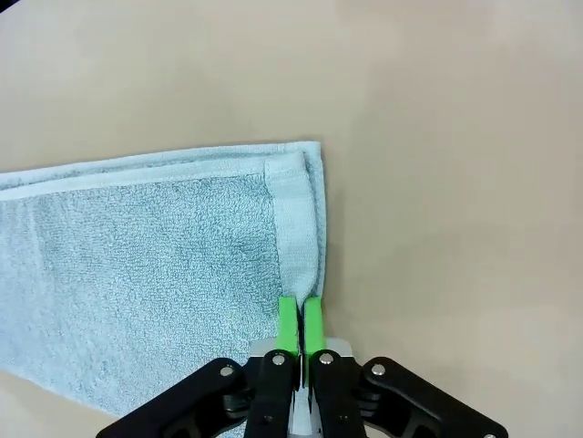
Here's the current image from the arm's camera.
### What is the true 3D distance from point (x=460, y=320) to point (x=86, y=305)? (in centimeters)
Around 22.5cm.

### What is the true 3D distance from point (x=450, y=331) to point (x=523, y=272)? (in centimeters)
Around 5.0cm.

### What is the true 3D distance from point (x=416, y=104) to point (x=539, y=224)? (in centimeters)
Around 8.9cm.

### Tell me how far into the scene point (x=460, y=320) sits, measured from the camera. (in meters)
Around 0.152m.

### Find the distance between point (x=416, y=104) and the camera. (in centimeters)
Around 13.7cm.

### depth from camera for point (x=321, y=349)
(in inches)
Around 4.2in.

